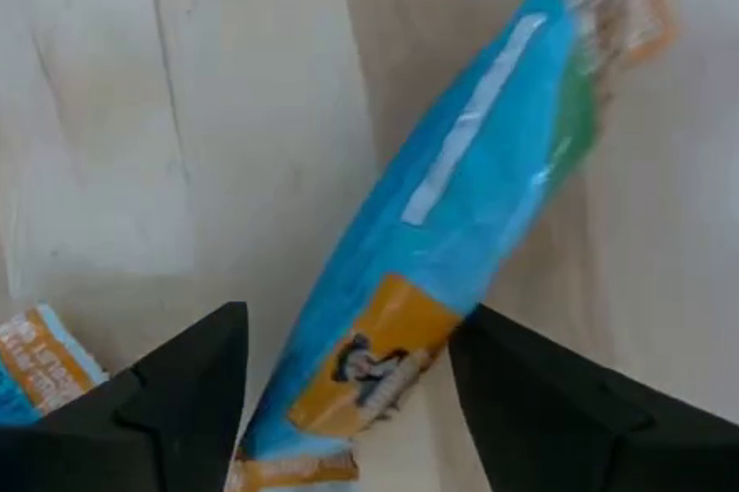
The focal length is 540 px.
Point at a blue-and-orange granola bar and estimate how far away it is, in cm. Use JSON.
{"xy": [466, 194], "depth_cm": 9.2}
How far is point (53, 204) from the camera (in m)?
0.12
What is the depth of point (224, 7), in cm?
12.1
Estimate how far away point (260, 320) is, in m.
0.12
